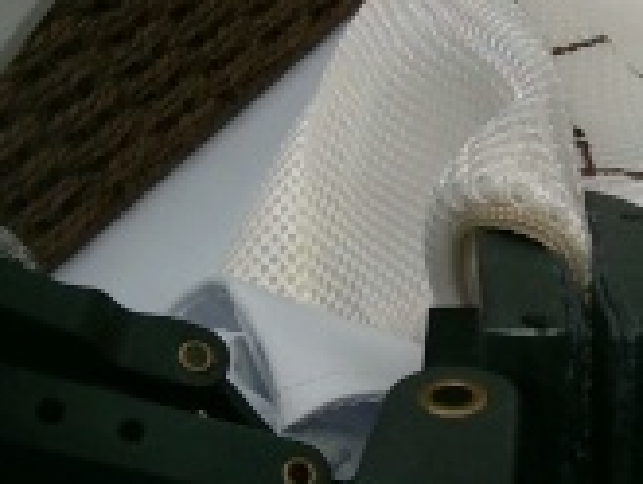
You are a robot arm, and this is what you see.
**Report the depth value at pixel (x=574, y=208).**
96 millimetres

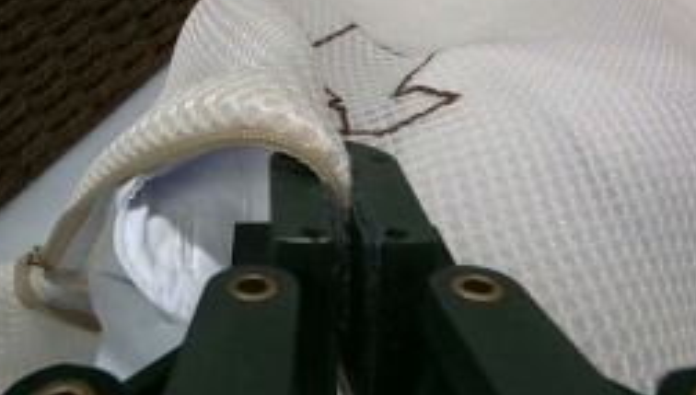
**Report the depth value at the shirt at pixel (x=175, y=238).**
121 millimetres

